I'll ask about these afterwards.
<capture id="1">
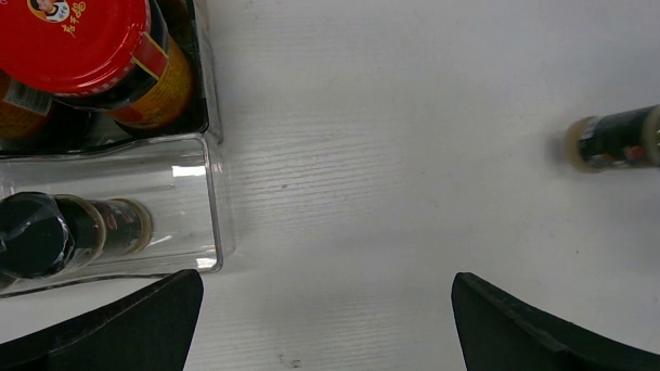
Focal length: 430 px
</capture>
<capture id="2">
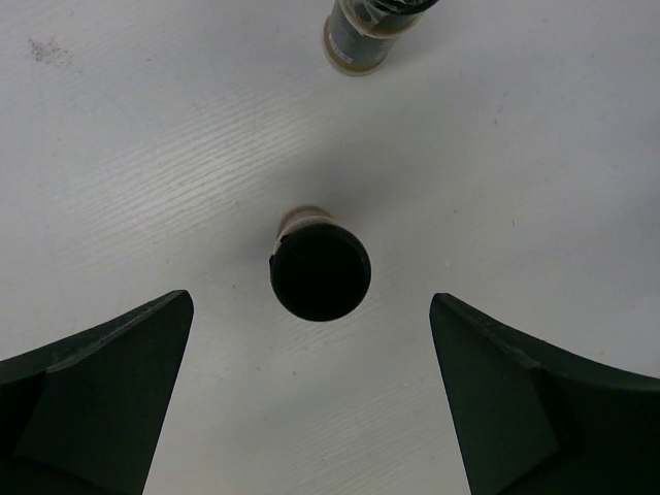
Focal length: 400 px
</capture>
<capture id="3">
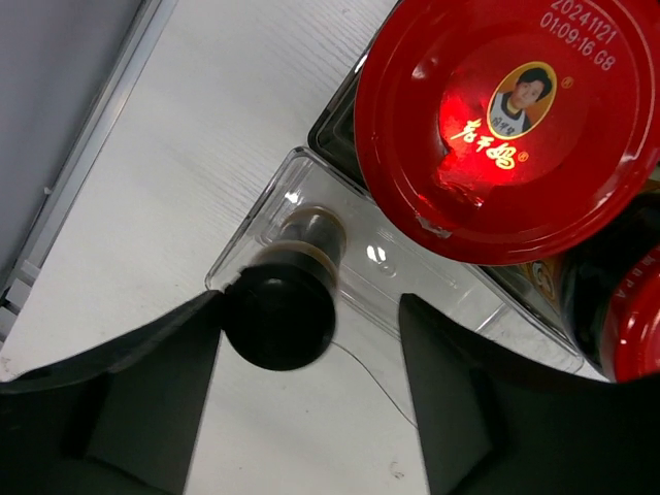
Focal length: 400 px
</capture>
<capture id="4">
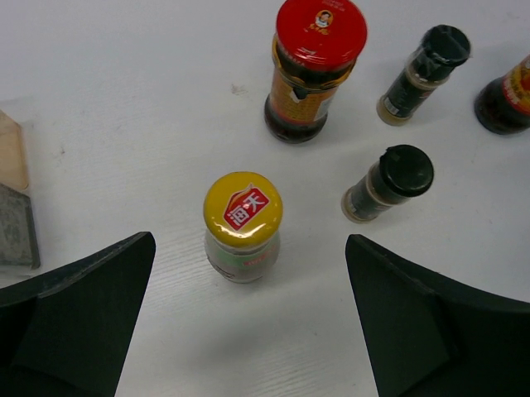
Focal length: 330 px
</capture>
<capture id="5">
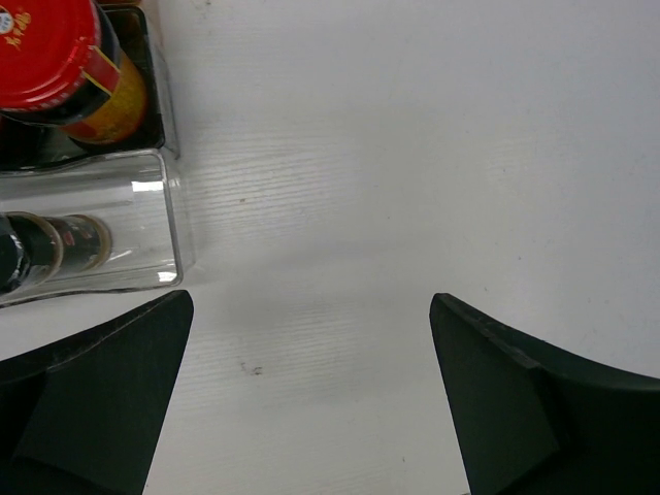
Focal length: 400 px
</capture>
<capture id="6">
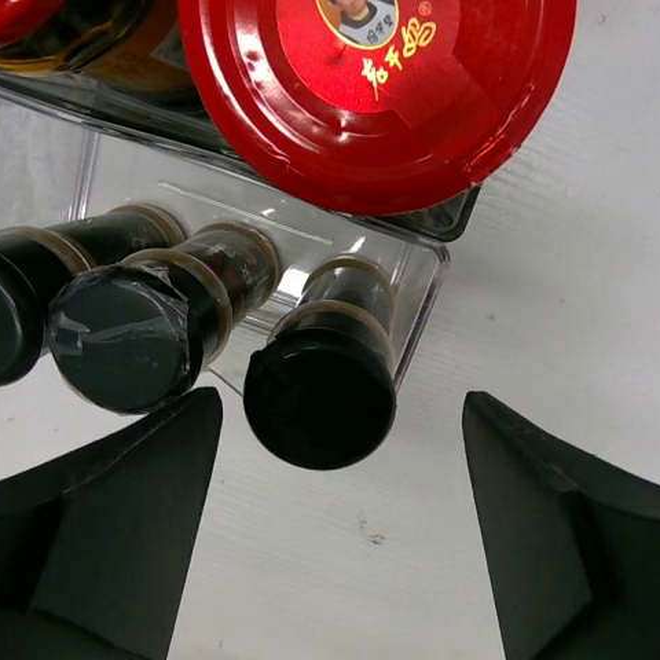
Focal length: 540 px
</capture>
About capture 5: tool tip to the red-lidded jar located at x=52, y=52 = 14 cm
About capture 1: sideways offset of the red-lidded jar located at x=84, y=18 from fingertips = 10 cm left
